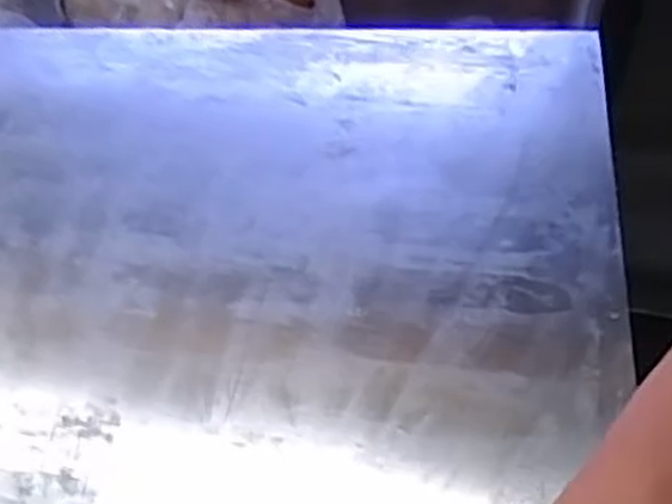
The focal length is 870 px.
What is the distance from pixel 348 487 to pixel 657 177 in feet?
2.923

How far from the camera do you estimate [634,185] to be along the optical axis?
4.463 ft

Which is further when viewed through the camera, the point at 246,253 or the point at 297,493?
the point at 246,253

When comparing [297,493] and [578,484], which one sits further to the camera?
[297,493]

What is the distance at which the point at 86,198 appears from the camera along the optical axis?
810 mm

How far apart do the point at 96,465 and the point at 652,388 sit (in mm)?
440

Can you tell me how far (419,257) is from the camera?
75.6 cm

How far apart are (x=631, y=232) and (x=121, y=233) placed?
935 millimetres

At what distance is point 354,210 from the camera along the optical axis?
2.585ft

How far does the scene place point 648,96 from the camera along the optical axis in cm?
118.9

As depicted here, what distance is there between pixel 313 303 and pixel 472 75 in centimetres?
31.0

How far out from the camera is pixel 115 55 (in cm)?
93.0

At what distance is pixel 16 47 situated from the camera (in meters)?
0.941

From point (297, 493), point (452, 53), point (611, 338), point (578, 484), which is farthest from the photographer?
point (452, 53)

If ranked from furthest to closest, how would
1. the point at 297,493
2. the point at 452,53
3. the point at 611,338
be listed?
1. the point at 452,53
2. the point at 611,338
3. the point at 297,493

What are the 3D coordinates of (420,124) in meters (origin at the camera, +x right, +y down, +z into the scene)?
(0.080, -0.120, 0.860)

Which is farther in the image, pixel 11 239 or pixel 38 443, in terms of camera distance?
pixel 11 239

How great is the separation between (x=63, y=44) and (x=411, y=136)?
15.44 inches

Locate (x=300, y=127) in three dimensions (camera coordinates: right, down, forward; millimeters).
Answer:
(-35, -118, 856)

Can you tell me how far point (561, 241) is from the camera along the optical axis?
2.502 ft

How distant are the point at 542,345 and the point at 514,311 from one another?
0.123ft

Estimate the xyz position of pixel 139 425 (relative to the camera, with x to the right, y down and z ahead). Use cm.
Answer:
(-15.6, 13.7, 66.9)

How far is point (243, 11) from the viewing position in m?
1.065
